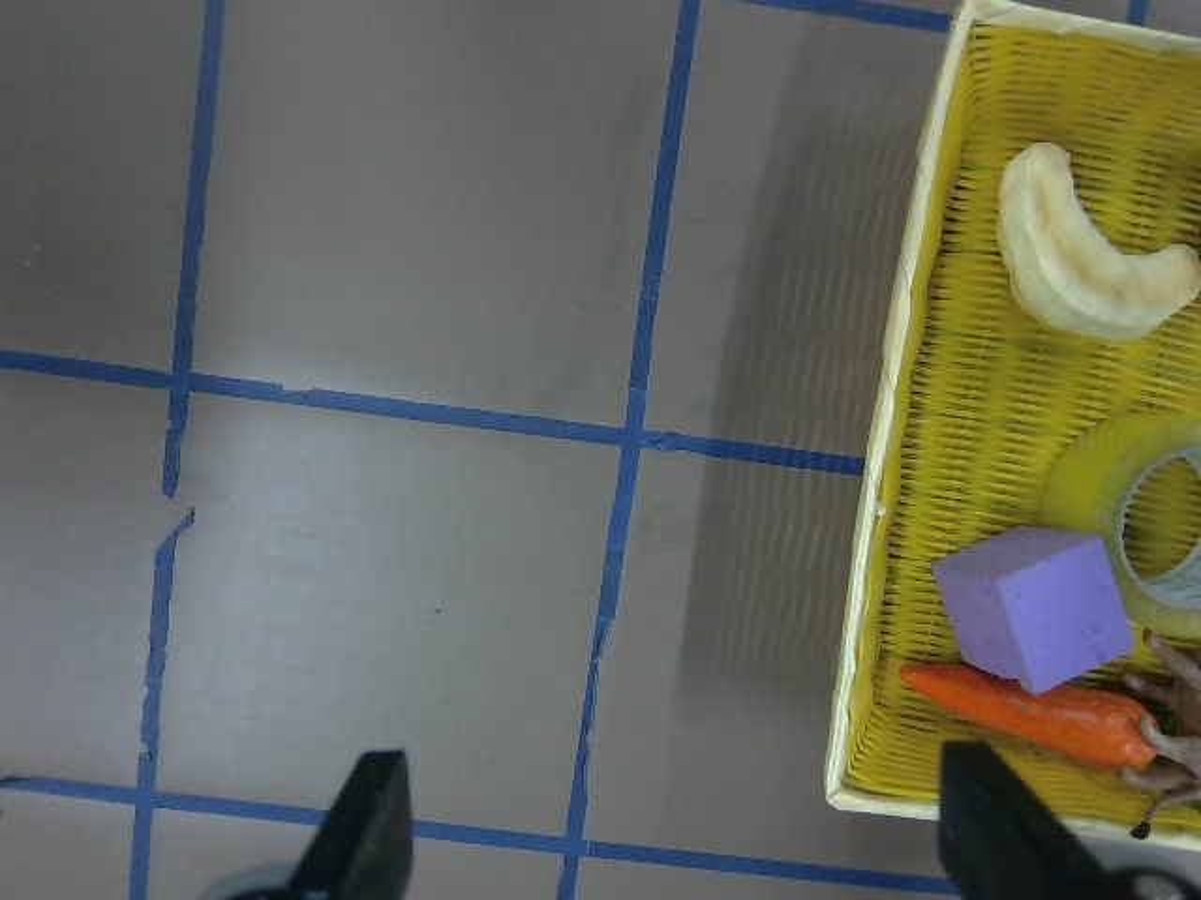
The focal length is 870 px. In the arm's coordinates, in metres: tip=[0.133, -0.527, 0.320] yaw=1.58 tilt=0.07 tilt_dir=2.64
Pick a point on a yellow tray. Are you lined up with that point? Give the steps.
Yellow tray: pixel (986, 394)
Where the gripper would land: (612, 533)
Offset right in the image ≈ 0.202 m
Offset up in the image ≈ 0.070 m
Image right, in the arm's axes = (cos(yaw), sin(yaw)) = (cos(1.58), sin(1.58)) = (-0.009, 1.000)
Image up, in the arm's axes = (-sin(yaw), cos(yaw)) = (-1.000, -0.009)
Move = offset right × image right + offset up × image up = 0.202 × (-0.009, 1.000) + 0.070 × (-1.000, -0.009) = (-0.072, 0.201) m
New position = tip + move = (0.133, -0.527) + (-0.072, 0.201) = (0.061, -0.326) m
Length of the move = √((-0.072)² + 0.201²) = 0.214 m
Lined up (within 0.02 m)? 0.214 ≥ 0.02, so no
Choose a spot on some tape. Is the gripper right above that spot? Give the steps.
Tape: pixel (1094, 482)
Where the gripper would land: (612, 533)
Offset right in the image ≈ 0.239 m
Offset up in the image ≈ 0.025 m
Image right, in the arm's axes = (cos(yaw), sin(yaw)) = (cos(1.58), sin(1.58)) = (-0.009, 1.000)
Image up, in the arm's axes = (-sin(yaw), cos(yaw)) = (-1.000, -0.009)
Move = offset right × image right + offset up × image up = 0.239 × (-0.009, 1.000) + 0.025 × (-1.000, -0.009) = (-0.027, 0.239) m
New position = tip + move = (0.133, -0.527) + (-0.027, 0.239) = (0.106, -0.288) m
Length of the move = √((-0.027)² + 0.239²) = 0.241 m
Lined up (within 0.02 m)? 0.241 ≥ 0.02, so no
